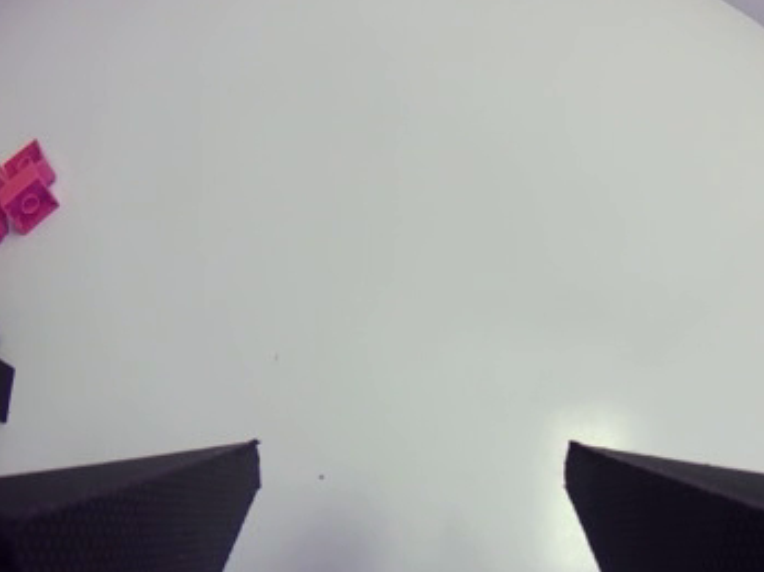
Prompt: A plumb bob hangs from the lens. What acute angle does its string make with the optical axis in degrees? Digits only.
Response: 29

